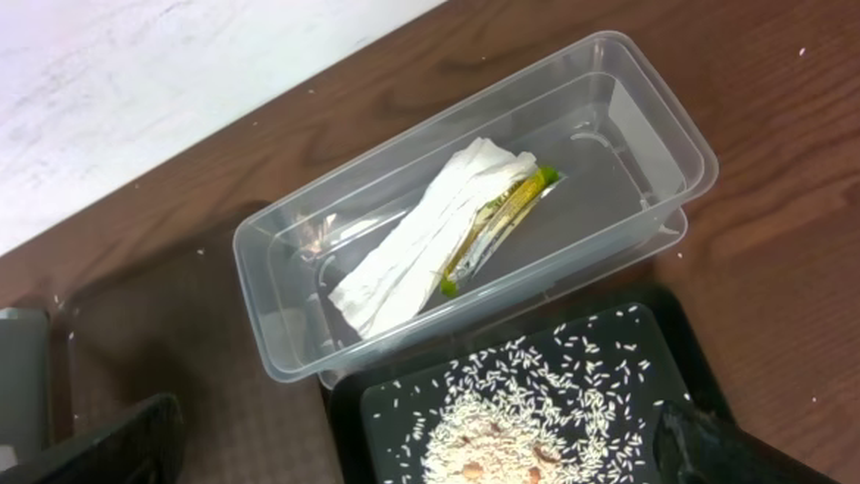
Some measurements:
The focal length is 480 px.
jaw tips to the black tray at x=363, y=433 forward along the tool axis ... 234 mm
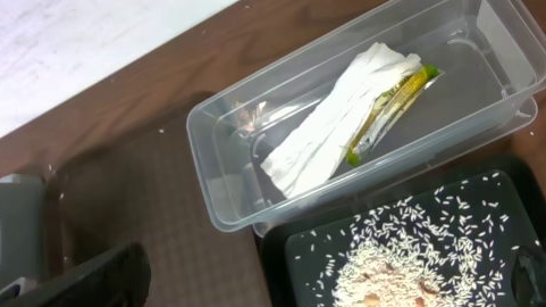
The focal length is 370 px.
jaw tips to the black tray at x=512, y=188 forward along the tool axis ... 234 mm
